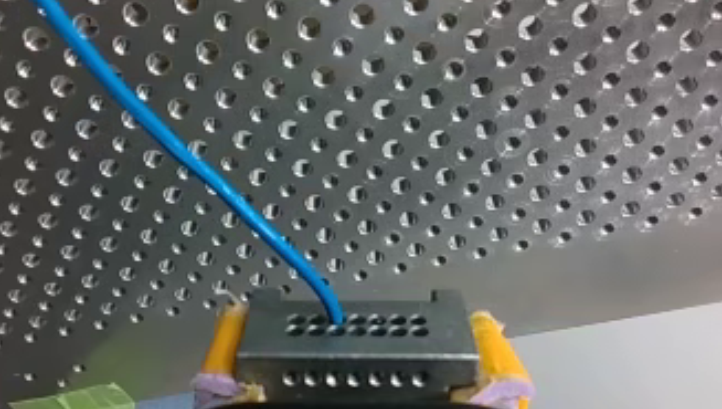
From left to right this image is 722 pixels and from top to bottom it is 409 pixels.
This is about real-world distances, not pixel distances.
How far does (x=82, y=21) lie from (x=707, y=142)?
25.9 cm

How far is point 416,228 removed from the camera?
314mm

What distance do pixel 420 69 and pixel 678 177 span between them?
131mm

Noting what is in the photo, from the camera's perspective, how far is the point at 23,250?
314 millimetres

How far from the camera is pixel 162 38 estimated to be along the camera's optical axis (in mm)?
252

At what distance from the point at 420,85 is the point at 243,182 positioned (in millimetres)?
88

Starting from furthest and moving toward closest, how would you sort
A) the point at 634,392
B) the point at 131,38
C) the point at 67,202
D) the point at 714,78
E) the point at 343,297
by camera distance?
1. the point at 634,392
2. the point at 343,297
3. the point at 67,202
4. the point at 714,78
5. the point at 131,38

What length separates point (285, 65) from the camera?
261mm

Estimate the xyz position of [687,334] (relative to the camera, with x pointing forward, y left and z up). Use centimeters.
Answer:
(47.2, -23.1, -9.2)

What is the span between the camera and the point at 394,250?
32.2cm

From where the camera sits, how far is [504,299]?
34.7cm

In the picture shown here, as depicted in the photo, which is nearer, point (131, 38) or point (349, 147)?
point (131, 38)

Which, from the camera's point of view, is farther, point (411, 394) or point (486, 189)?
point (486, 189)

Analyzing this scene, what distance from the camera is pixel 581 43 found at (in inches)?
10.24

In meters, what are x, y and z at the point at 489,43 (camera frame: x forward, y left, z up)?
(0.258, -0.049, 0.061)

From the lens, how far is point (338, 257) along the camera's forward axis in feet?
1.062

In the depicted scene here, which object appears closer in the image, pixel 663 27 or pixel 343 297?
pixel 663 27

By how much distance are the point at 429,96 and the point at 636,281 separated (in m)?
0.156

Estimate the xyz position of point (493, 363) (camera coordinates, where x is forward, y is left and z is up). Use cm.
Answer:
(11.1, -2.2, -2.7)

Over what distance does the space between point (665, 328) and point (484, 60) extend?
297 millimetres

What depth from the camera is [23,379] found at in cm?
37.3

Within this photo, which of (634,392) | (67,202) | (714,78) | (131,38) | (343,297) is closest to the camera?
(131,38)

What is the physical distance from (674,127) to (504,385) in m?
0.220
